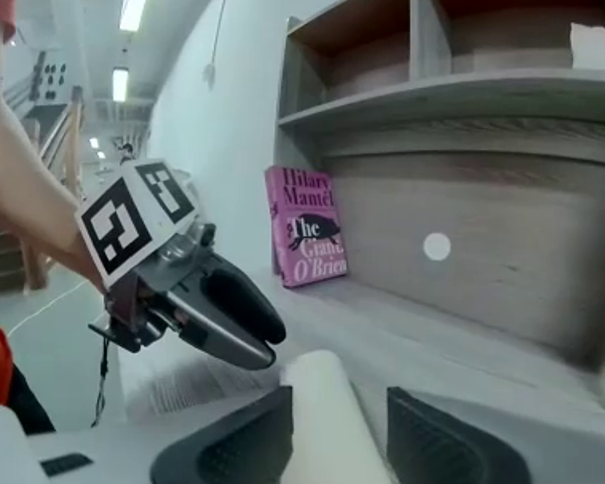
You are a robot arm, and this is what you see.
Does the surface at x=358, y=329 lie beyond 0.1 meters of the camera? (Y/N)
Y.
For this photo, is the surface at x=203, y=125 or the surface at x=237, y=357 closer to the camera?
The surface at x=237, y=357.
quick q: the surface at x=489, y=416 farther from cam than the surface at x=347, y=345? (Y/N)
N.
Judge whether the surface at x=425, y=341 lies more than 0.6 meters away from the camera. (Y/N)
N.
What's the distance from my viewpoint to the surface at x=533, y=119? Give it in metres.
0.229 meters.
